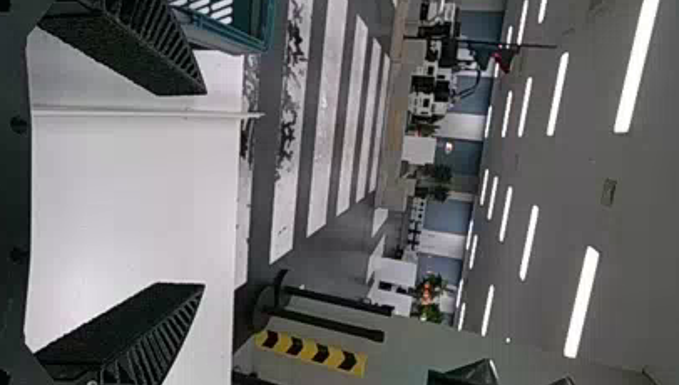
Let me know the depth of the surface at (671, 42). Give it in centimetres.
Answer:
about 289.6 cm
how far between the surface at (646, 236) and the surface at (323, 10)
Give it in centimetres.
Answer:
about 311.3 cm
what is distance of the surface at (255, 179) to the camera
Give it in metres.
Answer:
about 2.254 m
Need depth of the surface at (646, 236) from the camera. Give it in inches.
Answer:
about 111.6 in
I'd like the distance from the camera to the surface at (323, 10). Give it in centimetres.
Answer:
about 292.7 cm
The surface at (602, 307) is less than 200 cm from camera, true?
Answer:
nope
